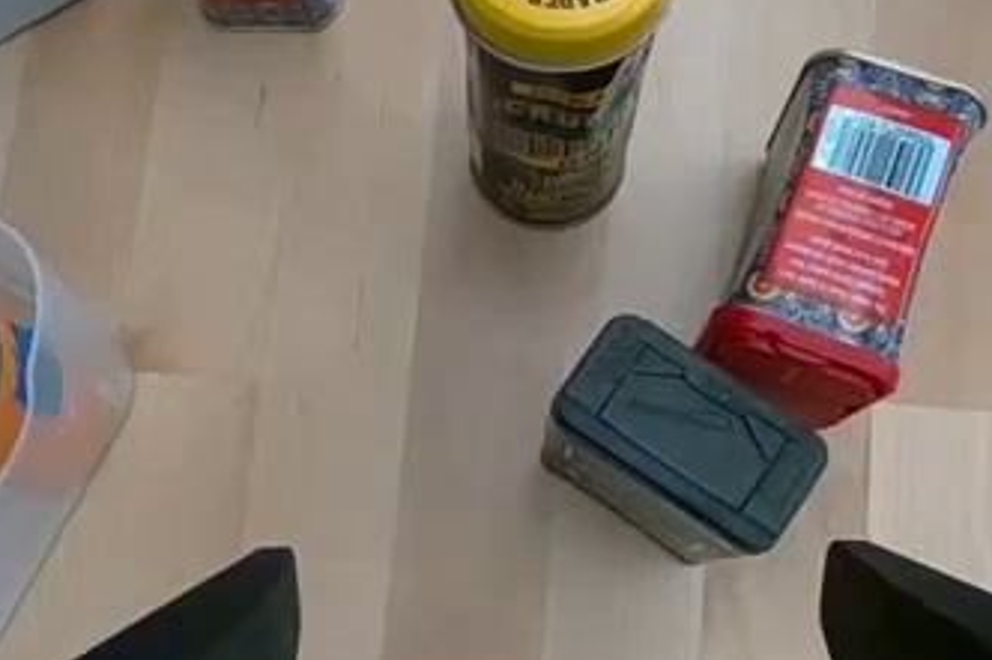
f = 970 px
- If a curtain were drawn across the photo starting from the left edge, would the black box near (685, 440) be hidden before the centre is?
= no
- Which image half, left or right, should the arm drop a lid in so it is on the other side from the black box near (685, 440)?
= left
- Suppose the red box near (838, 234) gets flicked horizontally so it leaves the picture as soon as possible. Does it go right or left?
= right
